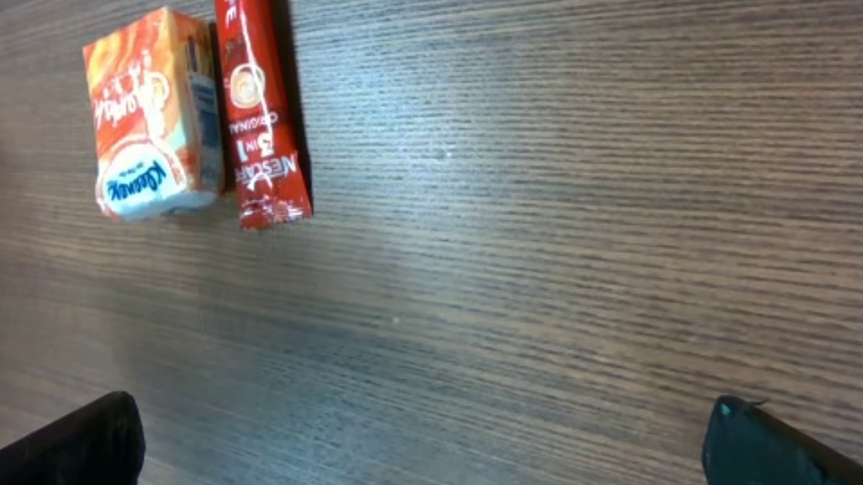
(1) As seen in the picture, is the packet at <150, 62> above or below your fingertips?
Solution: above
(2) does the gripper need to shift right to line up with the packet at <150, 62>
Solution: no
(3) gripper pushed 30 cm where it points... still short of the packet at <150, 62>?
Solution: no
